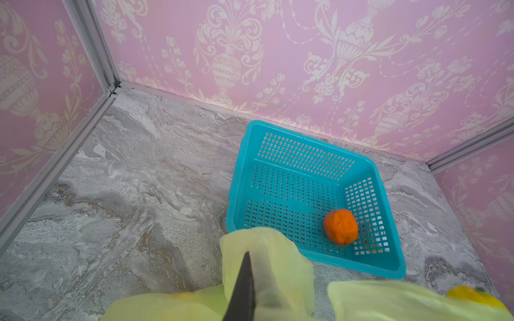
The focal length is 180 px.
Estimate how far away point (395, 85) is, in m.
0.500
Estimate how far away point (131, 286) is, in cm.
30.1
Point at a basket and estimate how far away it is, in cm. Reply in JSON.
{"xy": [298, 177], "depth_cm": 51.0}
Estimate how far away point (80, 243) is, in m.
0.311
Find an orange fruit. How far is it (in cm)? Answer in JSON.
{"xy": [340, 224], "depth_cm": 39.9}
